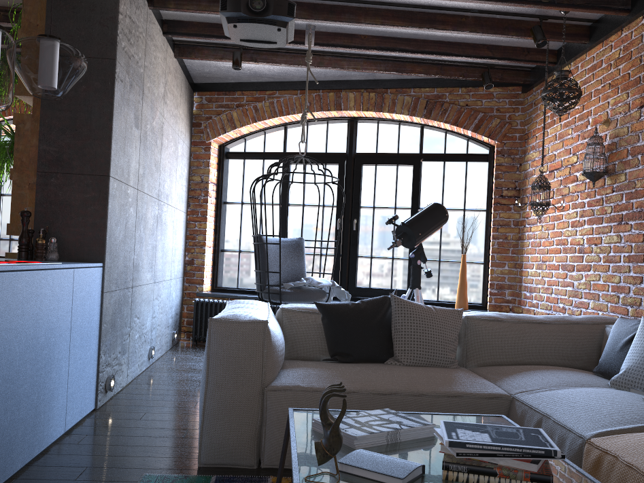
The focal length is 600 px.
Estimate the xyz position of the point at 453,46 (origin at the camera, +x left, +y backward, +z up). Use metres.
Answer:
(-1.06, -4.86, 1.56)

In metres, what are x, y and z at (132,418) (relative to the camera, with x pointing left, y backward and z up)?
(1.04, -3.30, -0.97)

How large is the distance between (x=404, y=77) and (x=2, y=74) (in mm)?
4117

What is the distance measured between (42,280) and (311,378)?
124 cm

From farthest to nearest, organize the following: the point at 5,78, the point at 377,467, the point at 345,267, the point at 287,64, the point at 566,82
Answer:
the point at 345,267, the point at 287,64, the point at 566,82, the point at 5,78, the point at 377,467

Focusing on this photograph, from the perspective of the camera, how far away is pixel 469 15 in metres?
4.35

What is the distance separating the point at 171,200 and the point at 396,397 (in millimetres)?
3390

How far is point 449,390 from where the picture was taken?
8.85ft

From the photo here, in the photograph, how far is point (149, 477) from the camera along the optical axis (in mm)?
2419

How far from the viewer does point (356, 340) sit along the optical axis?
3139 millimetres

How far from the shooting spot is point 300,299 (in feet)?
14.7

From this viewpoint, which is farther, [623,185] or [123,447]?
[623,185]

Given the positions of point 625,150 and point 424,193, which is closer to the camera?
point 625,150

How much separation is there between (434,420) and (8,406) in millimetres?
1599

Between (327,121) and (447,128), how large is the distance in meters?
1.24

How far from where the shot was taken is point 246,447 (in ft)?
8.47

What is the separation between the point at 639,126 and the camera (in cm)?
380

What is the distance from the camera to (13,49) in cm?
245

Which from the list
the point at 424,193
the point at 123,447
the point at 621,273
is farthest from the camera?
the point at 424,193

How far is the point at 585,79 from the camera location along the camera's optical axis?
453cm

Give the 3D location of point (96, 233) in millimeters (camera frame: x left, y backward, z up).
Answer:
(1289, -3445, 46)

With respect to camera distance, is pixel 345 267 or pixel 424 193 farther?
pixel 424 193

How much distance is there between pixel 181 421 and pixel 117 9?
93.1 inches
